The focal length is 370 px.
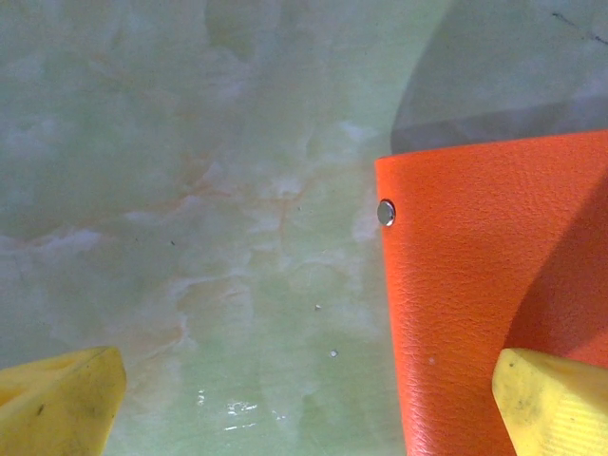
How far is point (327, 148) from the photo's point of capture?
10.3 centimetres

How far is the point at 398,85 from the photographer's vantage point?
0.102m

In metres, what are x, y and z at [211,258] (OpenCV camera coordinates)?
(-0.026, 0.009, 0.104)

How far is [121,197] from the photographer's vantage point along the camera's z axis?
0.103 meters

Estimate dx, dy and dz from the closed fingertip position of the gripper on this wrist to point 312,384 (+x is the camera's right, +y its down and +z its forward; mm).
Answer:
(1, 15, 10)

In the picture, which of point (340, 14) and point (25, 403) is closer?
point (25, 403)

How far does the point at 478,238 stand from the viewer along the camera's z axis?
0.089 meters

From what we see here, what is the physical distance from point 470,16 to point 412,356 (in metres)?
0.093

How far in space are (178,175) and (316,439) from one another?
8.4 cm

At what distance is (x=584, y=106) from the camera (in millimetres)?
103

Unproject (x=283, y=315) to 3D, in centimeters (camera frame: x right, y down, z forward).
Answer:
(-0.6, 2.5, 10.5)

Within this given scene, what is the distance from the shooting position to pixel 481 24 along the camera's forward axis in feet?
0.334

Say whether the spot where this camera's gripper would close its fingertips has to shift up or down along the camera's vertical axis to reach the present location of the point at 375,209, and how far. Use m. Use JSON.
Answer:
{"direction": "up", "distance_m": 0.035}

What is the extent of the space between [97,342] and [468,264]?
102 mm

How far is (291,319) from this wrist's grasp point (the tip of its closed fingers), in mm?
11

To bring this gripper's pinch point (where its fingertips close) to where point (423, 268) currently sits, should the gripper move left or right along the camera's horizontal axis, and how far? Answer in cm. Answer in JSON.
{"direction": "right", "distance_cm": 2.8}

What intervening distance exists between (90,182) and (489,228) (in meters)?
0.105

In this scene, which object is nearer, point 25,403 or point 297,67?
point 25,403

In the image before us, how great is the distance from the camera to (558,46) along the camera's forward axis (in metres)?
0.102

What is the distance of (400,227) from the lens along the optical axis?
0.092 m

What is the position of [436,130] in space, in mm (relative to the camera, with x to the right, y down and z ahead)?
(37, -27, 103)

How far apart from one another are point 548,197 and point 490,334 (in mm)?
36

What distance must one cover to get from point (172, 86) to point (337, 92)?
0.045 meters

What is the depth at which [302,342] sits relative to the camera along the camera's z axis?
10.5 cm
